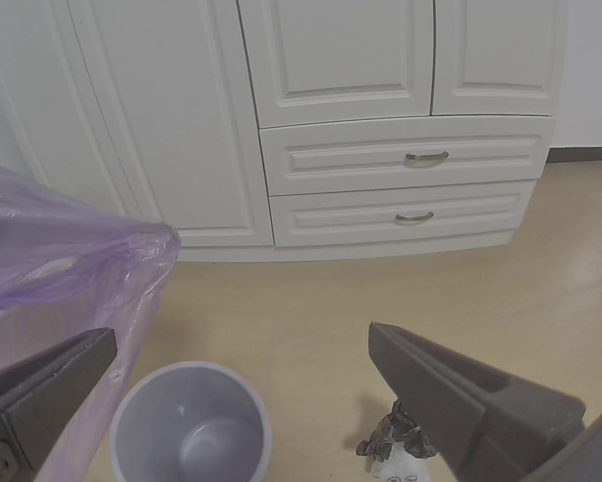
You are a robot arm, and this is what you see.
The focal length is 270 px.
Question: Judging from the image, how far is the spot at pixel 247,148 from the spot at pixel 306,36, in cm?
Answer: roughly 28.3 cm

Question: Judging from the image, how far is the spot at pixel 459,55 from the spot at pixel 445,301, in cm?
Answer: roughly 60.6 cm

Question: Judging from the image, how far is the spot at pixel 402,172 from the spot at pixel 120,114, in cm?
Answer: roughly 72.0 cm

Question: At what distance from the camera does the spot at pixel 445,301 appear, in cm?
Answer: It's about 74.9 cm away.

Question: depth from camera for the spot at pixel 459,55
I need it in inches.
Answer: The camera is 19.3 in from the spot at pixel 459,55.

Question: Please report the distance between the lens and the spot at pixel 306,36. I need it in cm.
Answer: Maybe 46.0 cm.

